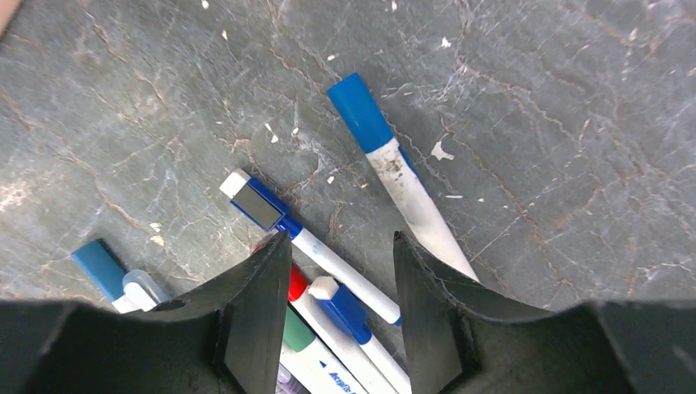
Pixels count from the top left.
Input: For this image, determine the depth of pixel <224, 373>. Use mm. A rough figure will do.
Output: The camera is 66 mm from pixel <224, 373>.
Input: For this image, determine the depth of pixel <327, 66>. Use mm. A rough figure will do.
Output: The camera is 151 mm from pixel <327, 66>.
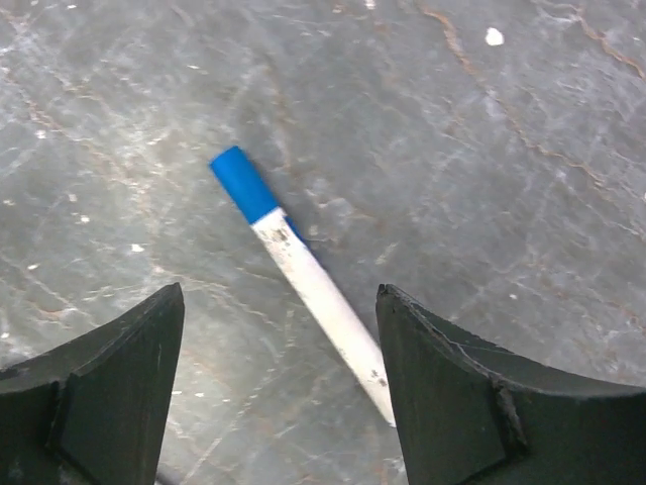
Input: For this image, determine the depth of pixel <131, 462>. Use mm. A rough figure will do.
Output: The camera is 95 mm from pixel <131, 462>.
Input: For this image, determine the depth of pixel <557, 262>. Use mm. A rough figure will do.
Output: The camera is 203 mm from pixel <557, 262>.
